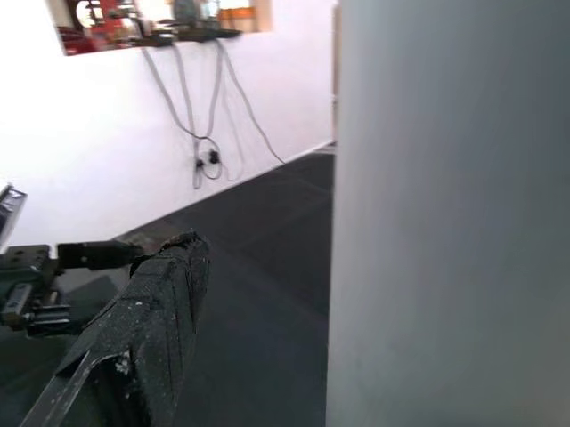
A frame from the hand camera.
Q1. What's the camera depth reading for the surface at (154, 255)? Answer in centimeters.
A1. 8.8

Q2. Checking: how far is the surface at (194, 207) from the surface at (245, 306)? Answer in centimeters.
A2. 22.2

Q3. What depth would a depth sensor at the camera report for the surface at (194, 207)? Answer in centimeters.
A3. 51.6

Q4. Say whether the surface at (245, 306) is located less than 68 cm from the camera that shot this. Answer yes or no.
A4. Yes.

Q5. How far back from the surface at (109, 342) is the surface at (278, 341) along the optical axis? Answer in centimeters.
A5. 24.1

